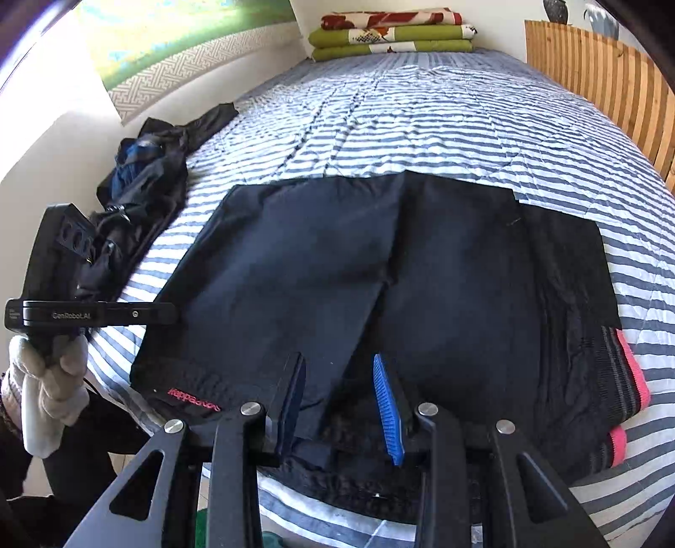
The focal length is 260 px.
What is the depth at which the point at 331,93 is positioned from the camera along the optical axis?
46.4cm

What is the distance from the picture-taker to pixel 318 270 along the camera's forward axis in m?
0.165

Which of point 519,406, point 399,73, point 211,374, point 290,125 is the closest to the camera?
point 519,406

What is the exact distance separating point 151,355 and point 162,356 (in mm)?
14

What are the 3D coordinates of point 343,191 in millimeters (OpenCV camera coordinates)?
(5, -64, 194)

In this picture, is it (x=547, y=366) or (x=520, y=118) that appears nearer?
(x=547, y=366)

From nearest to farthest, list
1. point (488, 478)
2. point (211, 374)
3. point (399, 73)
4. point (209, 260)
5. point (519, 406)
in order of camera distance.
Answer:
point (488, 478), point (519, 406), point (211, 374), point (209, 260), point (399, 73)

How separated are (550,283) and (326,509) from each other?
0.579 ft

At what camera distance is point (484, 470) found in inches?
1.85

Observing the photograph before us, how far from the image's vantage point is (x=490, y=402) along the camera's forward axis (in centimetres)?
9.5

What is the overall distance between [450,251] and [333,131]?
0.267m

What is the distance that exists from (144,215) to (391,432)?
0.400 meters

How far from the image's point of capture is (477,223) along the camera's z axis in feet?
0.471

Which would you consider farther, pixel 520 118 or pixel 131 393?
pixel 520 118

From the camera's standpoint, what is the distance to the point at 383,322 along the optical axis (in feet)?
0.440

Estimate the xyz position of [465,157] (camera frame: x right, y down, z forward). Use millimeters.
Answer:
(130, -121, 225)

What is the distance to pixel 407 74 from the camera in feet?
1.511

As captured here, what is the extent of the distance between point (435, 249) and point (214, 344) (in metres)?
0.156

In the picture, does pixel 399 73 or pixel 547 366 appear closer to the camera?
pixel 547 366

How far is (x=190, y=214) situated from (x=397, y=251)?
0.282m

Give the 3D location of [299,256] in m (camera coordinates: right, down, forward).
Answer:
(-0.025, -0.012, 0.173)

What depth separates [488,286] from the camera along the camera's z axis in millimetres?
124

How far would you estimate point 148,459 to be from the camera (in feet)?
0.130
